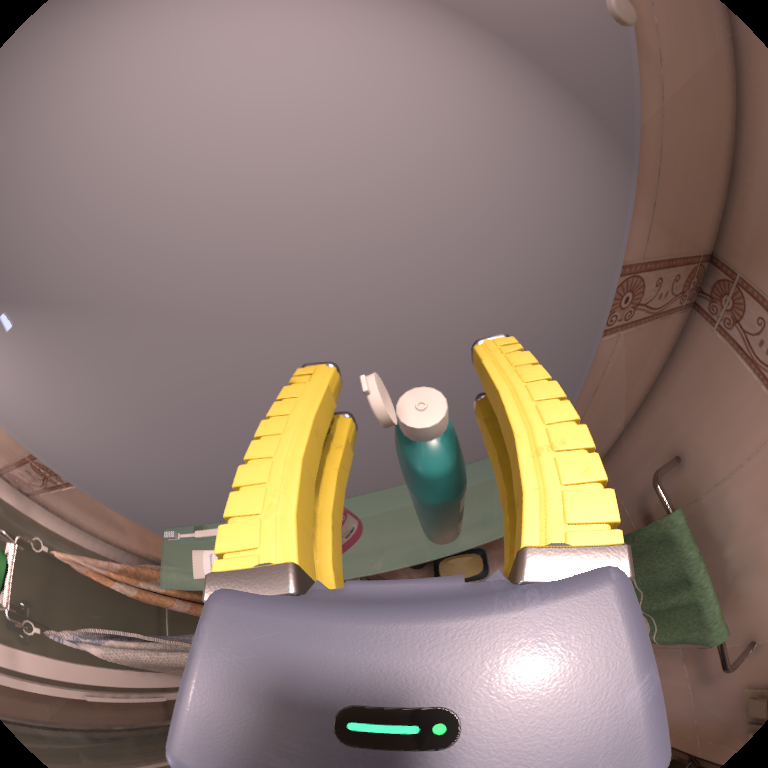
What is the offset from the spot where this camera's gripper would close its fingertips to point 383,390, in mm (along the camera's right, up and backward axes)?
(-13, 1, -29)

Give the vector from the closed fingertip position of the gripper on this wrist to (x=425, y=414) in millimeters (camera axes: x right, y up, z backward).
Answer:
(12, -13, -34)

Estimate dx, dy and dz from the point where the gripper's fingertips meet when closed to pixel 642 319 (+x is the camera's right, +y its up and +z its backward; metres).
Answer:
(0.287, 0.080, -0.116)

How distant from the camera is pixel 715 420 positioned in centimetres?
25.7

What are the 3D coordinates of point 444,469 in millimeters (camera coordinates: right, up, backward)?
(37, -53, -183)

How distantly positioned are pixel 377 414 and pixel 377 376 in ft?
0.085

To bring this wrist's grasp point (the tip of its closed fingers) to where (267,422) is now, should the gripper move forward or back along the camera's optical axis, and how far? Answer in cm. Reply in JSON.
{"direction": "back", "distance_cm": 3.9}

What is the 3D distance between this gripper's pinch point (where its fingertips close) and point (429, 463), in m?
0.060

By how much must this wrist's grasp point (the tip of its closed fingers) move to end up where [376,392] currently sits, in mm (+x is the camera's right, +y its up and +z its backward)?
(-16, 0, -12)

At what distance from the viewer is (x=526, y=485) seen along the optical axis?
66 mm

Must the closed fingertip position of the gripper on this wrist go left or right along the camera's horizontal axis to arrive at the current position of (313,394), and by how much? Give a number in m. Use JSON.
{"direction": "left", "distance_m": 0.041}

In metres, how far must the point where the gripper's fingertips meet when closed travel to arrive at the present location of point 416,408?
0.040

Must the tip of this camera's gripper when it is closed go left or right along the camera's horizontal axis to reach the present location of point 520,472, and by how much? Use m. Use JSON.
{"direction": "right", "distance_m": 0.022}

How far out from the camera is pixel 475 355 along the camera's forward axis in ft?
0.423

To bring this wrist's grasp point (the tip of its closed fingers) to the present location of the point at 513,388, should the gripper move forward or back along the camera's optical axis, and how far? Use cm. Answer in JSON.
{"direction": "back", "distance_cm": 4.9}

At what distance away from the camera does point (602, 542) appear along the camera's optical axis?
0.046 meters

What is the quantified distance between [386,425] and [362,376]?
2.9cm

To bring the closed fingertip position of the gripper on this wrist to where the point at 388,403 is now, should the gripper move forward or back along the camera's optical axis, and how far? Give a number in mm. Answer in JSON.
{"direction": "forward", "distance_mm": 28}

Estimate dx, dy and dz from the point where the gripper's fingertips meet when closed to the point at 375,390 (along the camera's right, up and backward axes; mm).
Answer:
(-17, 1, -13)

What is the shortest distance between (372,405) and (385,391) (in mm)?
25
